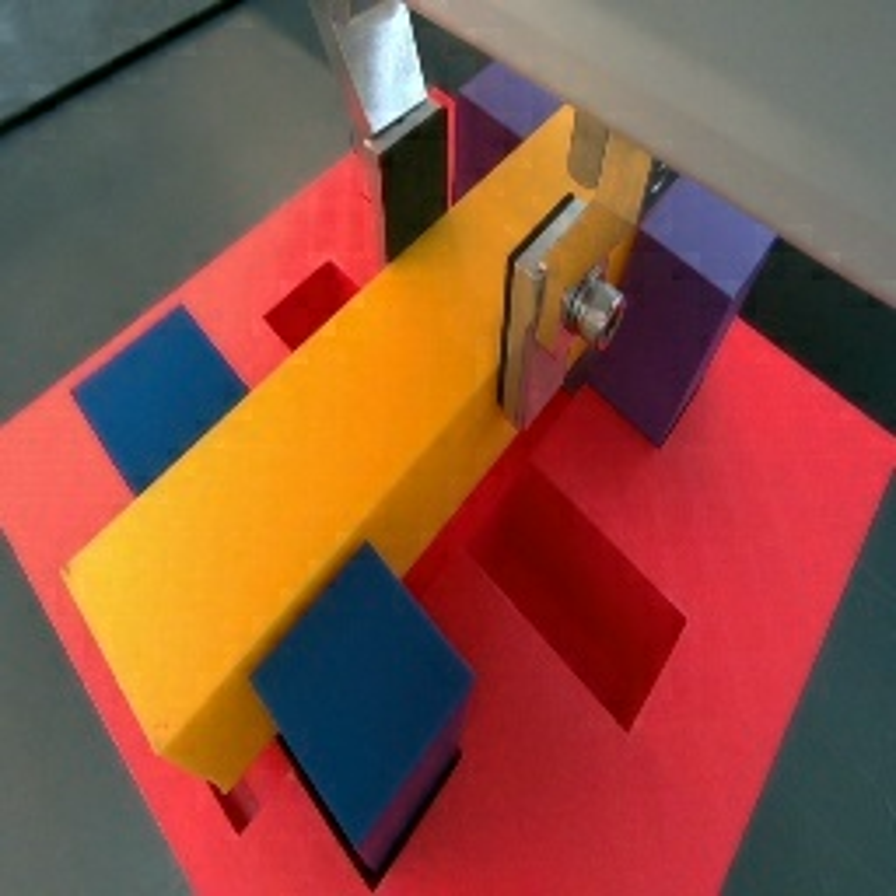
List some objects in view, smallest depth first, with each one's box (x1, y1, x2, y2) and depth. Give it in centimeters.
1. blue block: [252, 546, 472, 872]; 10.0 cm
2. blue block: [74, 308, 245, 494]; 12.5 cm
3. purple block: [588, 178, 774, 444]; 14.9 cm
4. purple block: [452, 63, 560, 200]; 17.5 cm
5. red board with slots: [0, 161, 896, 896]; 18.3 cm

